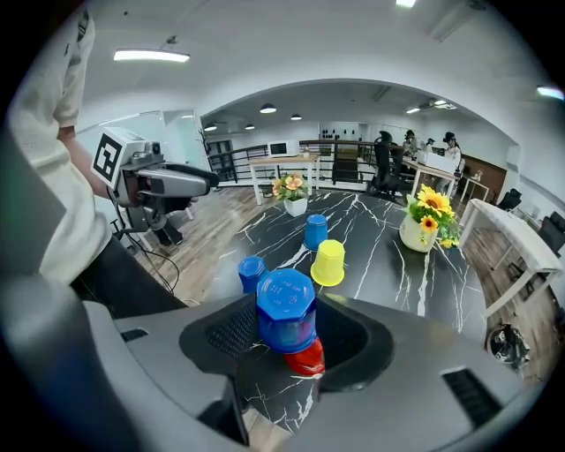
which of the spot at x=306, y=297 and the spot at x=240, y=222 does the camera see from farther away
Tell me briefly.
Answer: The spot at x=240, y=222, by depth.
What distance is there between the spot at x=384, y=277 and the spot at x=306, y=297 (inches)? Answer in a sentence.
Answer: My estimate is 10 in.
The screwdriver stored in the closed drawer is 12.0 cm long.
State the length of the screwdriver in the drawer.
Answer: The screwdriver is 12.0 cm long.
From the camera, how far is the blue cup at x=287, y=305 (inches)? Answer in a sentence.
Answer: The camera is 4 in from the blue cup at x=287, y=305.
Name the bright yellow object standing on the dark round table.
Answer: It is an upside-down yellow cup.
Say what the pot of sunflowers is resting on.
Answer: The black marble-patterned table.
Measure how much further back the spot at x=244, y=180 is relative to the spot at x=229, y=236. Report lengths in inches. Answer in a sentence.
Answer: Depth difference is 78 in.
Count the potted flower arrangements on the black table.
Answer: There are two potted flower arrangements on the black table.
